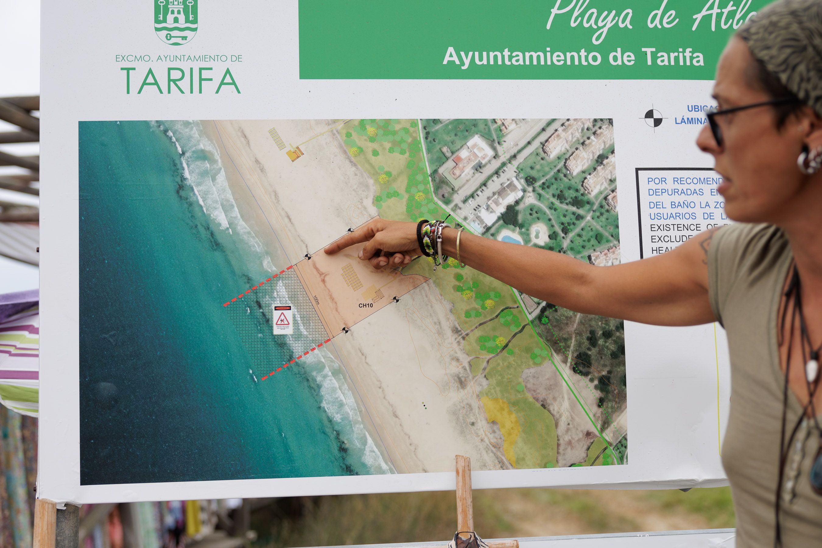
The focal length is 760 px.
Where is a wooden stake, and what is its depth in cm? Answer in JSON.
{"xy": [464, 494], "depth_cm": 120.7}
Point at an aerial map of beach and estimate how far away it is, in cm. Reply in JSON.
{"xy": [337, 324], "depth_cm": 124.7}
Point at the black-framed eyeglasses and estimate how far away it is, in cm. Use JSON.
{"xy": [734, 109], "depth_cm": 82.6}
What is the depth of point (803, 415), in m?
0.806
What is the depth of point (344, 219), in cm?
126.1
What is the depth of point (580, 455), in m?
1.270
